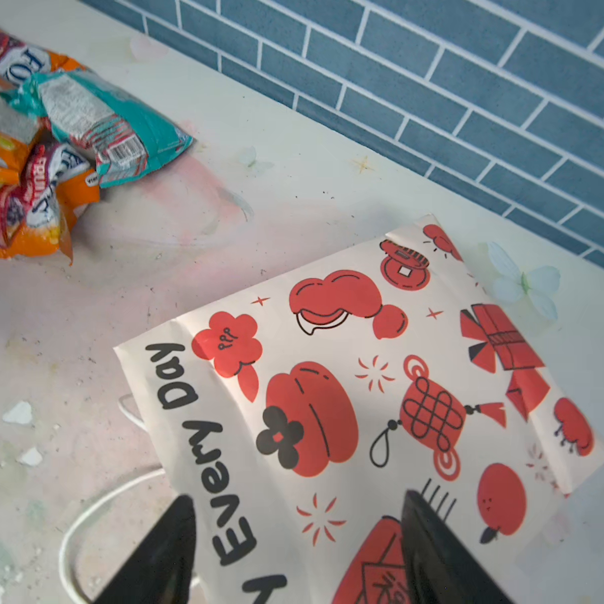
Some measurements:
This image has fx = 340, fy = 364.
> How far is the teal packet from the end of the gripper fingers? Give it in cm.
36.8 cm
> From where this photo was taken, how far away is the paper bag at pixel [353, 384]? Give it in cm.
20.7 cm
> Is the paper bag sitting left or right of the fingertips?
Right
